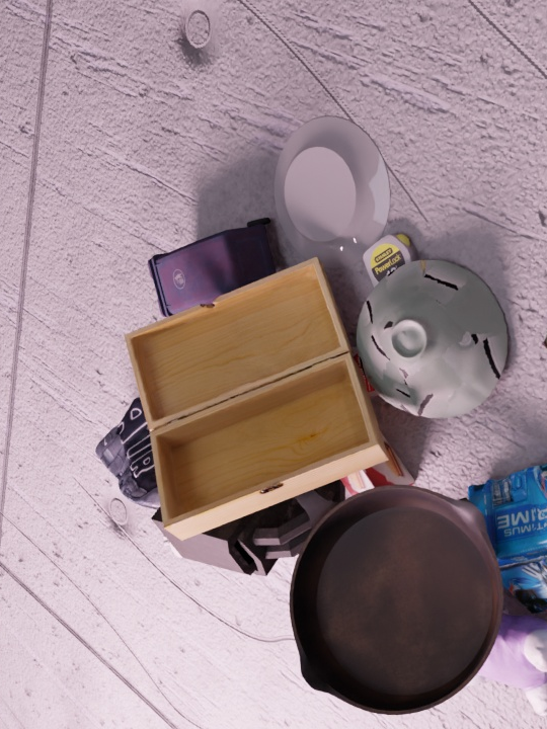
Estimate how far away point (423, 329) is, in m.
0.940
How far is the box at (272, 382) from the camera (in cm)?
103.6
